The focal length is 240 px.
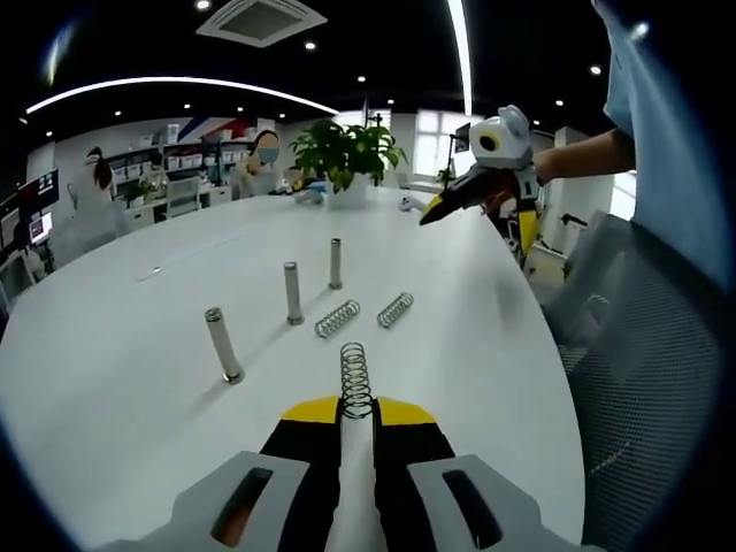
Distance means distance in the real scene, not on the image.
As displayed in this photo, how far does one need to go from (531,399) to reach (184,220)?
1.047m

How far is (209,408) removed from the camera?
127 mm

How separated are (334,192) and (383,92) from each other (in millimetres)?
4992

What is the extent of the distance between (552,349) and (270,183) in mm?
1710

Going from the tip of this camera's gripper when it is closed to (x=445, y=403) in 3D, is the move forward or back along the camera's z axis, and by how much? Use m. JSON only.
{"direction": "forward", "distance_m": 0.033}

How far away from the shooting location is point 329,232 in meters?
0.520

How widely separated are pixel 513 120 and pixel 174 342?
44.5 cm

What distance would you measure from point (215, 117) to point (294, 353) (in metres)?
6.620

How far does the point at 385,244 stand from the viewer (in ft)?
1.506

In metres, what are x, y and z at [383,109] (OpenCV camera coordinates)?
(0.528, -4.192, 4.675)

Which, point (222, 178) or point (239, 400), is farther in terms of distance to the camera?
point (222, 178)

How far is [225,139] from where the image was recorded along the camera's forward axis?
14.178 feet

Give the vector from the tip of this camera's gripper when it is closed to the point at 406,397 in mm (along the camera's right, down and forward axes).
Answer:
(28, 19, 38)

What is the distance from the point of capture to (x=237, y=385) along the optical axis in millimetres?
150

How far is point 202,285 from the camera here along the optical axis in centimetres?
27.8

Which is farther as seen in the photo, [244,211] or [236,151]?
[236,151]

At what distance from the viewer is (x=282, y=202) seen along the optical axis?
3.108 feet

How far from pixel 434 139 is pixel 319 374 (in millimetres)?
5817

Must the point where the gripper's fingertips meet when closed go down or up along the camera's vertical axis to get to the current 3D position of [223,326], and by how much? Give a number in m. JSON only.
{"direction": "up", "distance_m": 0.033}

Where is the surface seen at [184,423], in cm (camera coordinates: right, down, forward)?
(-11.8, 9.3, 11.1)

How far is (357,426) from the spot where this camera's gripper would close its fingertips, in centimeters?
3.4

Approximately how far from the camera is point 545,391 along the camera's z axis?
145mm

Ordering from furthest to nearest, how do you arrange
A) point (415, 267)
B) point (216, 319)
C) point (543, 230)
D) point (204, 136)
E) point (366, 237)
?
1. point (543, 230)
2. point (204, 136)
3. point (366, 237)
4. point (415, 267)
5. point (216, 319)

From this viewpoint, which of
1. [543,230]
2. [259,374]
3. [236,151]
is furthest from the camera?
[236,151]

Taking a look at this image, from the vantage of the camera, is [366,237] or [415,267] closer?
[415,267]

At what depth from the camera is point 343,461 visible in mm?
110

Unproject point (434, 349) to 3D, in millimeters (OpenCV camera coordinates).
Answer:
(63, 55, 201)
